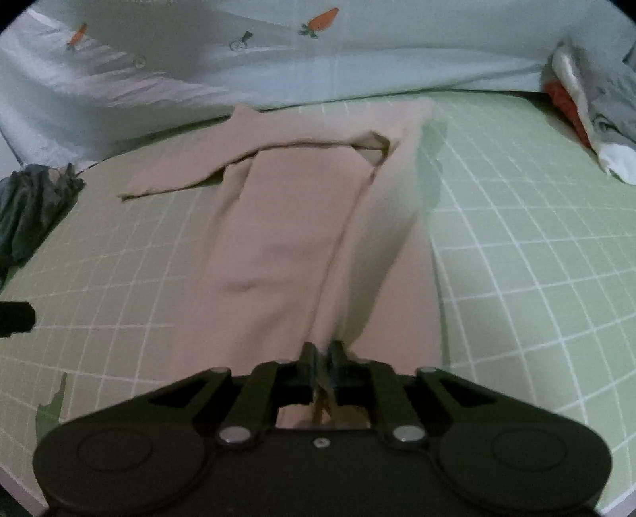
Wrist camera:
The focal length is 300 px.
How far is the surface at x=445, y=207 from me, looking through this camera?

24.9 cm

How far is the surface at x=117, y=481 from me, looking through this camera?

3.4 cm

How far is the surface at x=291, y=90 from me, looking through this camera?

43.5 cm

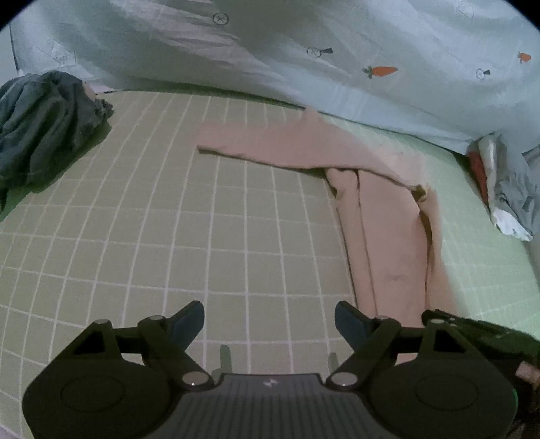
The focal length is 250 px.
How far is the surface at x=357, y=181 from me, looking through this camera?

34.1 cm

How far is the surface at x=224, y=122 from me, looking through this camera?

39.4 cm

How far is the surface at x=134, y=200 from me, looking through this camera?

26.4 cm

